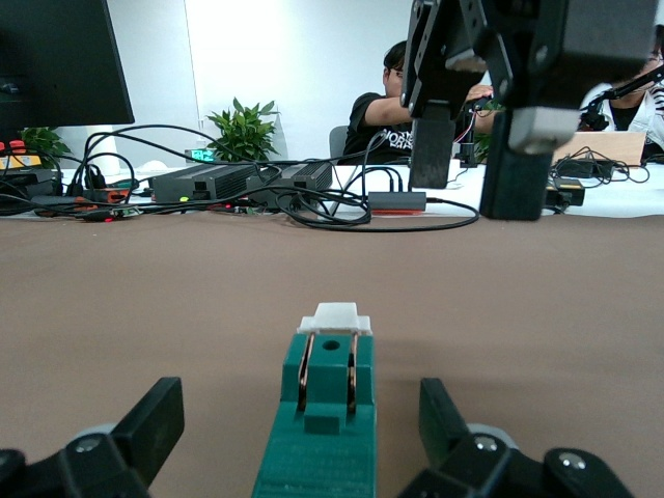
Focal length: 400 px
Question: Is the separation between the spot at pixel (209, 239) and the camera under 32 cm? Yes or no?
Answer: No.

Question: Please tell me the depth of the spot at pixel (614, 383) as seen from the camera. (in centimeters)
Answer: 23.8 cm.

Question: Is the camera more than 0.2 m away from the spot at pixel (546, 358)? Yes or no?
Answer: Yes.

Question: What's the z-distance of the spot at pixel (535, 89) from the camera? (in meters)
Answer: 0.157 m.

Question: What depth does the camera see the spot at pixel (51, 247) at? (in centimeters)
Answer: 51.8 cm.

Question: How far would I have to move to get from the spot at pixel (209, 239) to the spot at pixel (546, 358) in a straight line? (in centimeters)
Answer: 41.9 cm.

